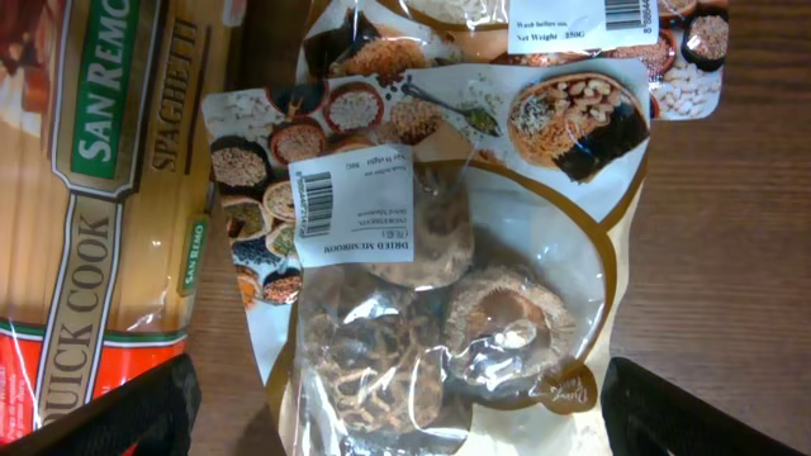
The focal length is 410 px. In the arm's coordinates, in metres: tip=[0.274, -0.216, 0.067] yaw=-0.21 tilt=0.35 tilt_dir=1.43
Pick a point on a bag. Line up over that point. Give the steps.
Bag: pixel (435, 183)
Going straight down, the gripper lands at: (405, 317)
Offset right in the image ~ 0.010 m
Offset up in the image ~ 0.046 m
Image right, in the arm's axes = (cos(yaw), sin(yaw)) = (cos(-0.21), sin(-0.21)) = (0.978, -0.208)
Image up, in the arm's axes = (-sin(yaw), cos(yaw)) = (0.208, 0.978)
Move = offset right * image right + offset up * image up = 0.010 * (0.978, -0.208) + 0.046 * (0.208, 0.978) = (0.019, 0.043) m
Target = tip + move = (0.274, -0.216) + (0.019, 0.043) = (0.293, -0.173) m
Length of the move = sqrt(0.019**2 + 0.043**2) = 0.047 m
Already lined up (within 0.02 m)? 0.047 >= 0.02, so no
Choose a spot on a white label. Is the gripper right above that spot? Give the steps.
White label: pixel (352, 185)
Going straight down, the gripper lands at: (405, 317)
Offset right in the image ~ -0.019 m
Offset up in the image ~ 0.045 m
Image right, in the arm's axes = (cos(yaw), sin(yaw)) = (cos(-0.21), sin(-0.21)) = (0.978, -0.208)
Image up, in the arm's axes = (-sin(yaw), cos(yaw)) = (0.208, 0.978)
Move = offset right * image right + offset up * image up = -0.019 * (0.978, -0.208) + 0.045 * (0.208, 0.978) = (-0.009, 0.048) m
Target = tip + move = (0.274, -0.216) + (-0.009, 0.048) = (0.265, -0.168) m
Length of the move = sqrt((-0.009)**2 + 0.048**2) = 0.049 m
Lined up (within 0.02 m)? 0.049 >= 0.02, so no
